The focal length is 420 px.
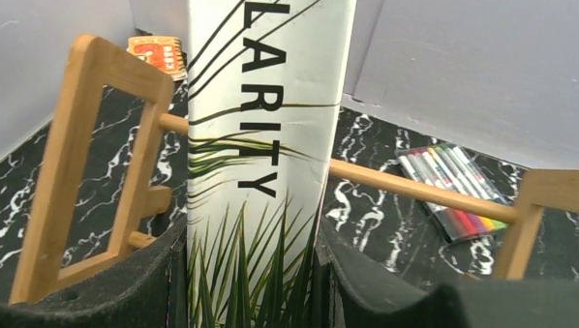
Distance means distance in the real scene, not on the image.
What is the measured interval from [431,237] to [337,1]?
0.449 meters

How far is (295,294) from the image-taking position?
0.111 m

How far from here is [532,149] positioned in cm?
60.3

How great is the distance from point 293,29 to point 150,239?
346mm

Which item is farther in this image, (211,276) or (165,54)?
(165,54)

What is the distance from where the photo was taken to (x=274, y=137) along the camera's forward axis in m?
0.097

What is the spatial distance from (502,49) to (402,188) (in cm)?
29.0

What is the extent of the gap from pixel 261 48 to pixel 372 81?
1.832ft

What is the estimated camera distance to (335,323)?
7.0 centimetres

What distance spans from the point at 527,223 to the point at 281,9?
0.334 metres

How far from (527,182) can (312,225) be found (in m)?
0.314

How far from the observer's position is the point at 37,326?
42 mm

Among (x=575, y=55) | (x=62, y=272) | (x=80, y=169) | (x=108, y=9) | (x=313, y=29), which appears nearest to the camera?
(x=313, y=29)

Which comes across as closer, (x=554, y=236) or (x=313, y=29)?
(x=313, y=29)

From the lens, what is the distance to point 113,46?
287 millimetres

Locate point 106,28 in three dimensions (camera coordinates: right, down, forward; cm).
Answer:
(-29.3, -21.6, 66.0)

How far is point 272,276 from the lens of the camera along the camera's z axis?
0.355ft

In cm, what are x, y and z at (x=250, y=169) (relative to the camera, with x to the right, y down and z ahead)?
(-0.9, 0.1, 9.9)

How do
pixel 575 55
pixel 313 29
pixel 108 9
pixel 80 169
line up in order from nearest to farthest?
1. pixel 313 29
2. pixel 80 169
3. pixel 575 55
4. pixel 108 9

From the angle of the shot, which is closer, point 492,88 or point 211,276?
point 211,276

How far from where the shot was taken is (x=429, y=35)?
556 millimetres

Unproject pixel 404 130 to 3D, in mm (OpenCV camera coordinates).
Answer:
(167, -49, 621)

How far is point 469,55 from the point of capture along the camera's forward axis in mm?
555
